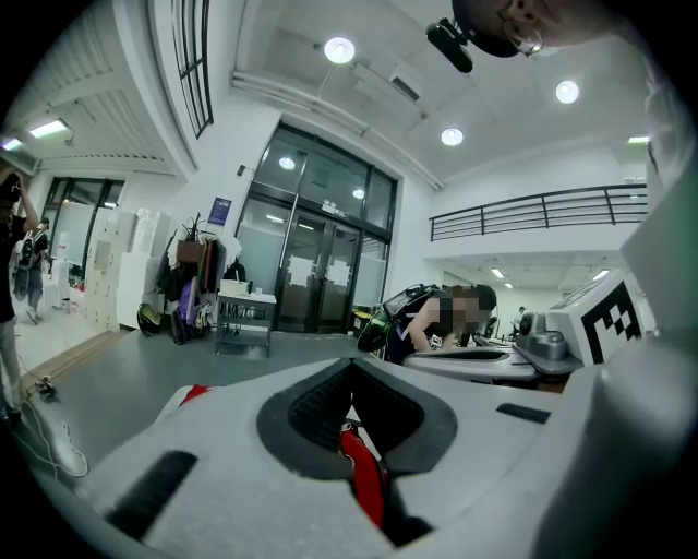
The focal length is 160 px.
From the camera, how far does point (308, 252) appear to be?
3.29 metres

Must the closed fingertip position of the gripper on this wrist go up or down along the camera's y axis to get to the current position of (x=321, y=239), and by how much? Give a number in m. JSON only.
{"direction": "up", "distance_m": 0.872}

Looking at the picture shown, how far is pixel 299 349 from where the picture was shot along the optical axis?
2.41 metres

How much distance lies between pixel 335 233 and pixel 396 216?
1.87m

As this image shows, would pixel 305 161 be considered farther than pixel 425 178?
No

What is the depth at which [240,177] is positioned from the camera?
2296 millimetres

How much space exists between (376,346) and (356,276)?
2580 millimetres

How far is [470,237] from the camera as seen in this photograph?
3556 millimetres

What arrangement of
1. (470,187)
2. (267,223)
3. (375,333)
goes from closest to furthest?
1. (375,333)
2. (267,223)
3. (470,187)

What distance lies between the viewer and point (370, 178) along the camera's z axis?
13.157ft

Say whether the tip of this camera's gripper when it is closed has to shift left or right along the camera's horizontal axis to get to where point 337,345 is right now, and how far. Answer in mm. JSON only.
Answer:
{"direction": "left", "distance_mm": 221}

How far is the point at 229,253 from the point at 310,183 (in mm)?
2260

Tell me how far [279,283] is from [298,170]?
245.0 cm

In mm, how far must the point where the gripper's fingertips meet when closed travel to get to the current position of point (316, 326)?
3522

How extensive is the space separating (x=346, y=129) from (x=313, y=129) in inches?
31.16

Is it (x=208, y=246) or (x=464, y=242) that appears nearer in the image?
(x=208, y=246)

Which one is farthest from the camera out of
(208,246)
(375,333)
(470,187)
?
(470,187)

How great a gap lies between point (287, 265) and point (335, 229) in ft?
4.33

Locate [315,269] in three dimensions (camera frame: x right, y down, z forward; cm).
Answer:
(-69.0, -18.6, 337.5)

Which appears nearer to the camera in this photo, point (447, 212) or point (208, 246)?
point (208, 246)

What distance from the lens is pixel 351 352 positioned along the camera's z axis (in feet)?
9.03

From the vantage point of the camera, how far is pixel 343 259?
3.68m

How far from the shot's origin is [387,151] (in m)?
3.64

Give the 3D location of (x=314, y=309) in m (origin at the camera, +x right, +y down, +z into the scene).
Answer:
(-0.720, 0.662, 3.381)

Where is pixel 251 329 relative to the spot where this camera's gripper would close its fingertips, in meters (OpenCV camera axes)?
(-1.704, 0.837, 2.445)

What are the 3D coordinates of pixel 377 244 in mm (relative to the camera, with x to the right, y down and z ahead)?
(758, -893, 4219)

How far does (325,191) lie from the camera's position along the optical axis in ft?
11.41
